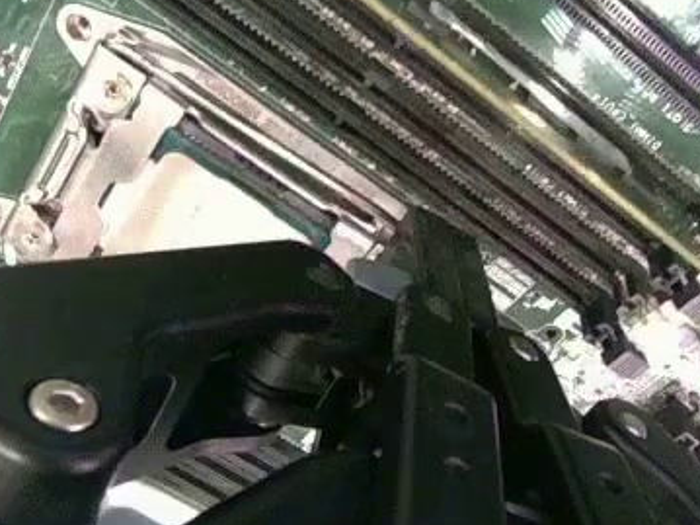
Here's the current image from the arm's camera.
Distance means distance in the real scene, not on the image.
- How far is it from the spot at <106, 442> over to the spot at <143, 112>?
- 109mm.
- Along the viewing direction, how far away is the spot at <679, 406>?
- 192mm.
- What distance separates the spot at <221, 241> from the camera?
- 178mm.
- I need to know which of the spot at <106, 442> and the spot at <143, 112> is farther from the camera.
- The spot at <143, 112>.
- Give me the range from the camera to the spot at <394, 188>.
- 173mm.
